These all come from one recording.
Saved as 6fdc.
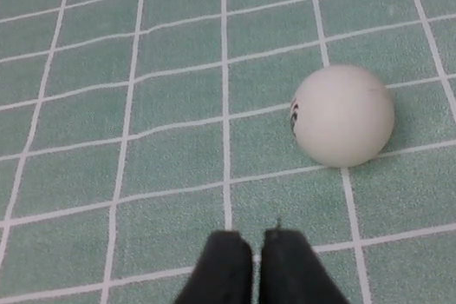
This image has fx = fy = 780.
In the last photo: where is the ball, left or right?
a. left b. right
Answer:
b.
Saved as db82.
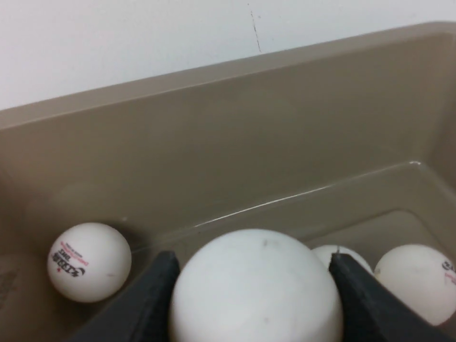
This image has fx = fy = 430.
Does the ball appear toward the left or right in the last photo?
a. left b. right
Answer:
a.
